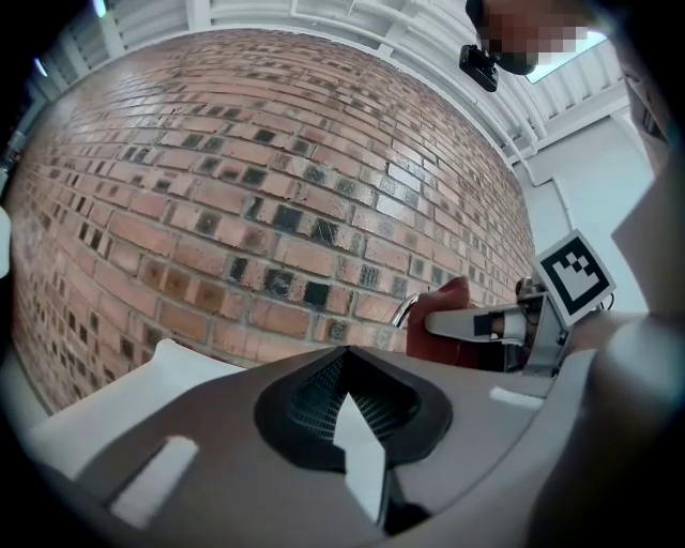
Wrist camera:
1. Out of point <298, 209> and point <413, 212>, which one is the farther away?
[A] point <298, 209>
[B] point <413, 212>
[B] point <413, 212>
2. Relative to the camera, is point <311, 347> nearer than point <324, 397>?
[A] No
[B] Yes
[A] No
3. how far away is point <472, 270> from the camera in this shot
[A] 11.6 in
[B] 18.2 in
[B] 18.2 in
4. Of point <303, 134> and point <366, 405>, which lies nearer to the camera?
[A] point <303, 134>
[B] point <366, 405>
[B] point <366, 405>
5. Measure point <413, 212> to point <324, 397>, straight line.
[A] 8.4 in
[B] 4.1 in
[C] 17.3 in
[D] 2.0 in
[C] 17.3 in
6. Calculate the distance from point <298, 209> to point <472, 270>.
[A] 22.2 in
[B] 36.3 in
[A] 22.2 in
